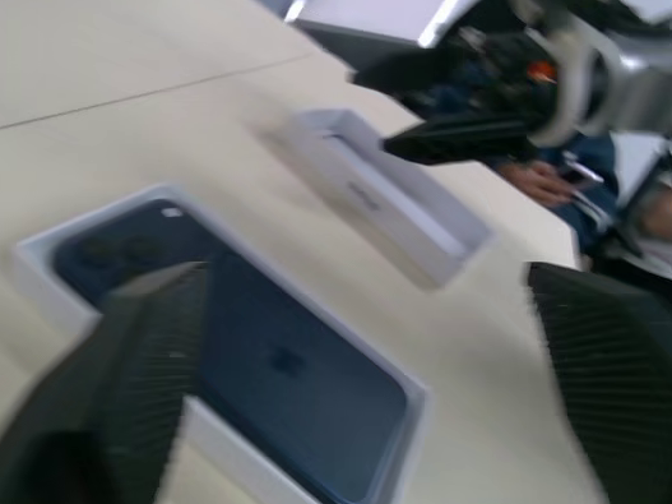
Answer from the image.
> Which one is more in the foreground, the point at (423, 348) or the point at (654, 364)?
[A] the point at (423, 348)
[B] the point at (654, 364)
[B] the point at (654, 364)
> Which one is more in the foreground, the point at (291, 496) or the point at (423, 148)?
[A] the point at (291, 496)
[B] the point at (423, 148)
[A] the point at (291, 496)
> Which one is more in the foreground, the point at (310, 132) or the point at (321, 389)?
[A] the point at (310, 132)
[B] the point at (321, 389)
[B] the point at (321, 389)
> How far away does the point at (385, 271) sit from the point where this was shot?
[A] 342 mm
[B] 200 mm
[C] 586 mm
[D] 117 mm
[A] 342 mm
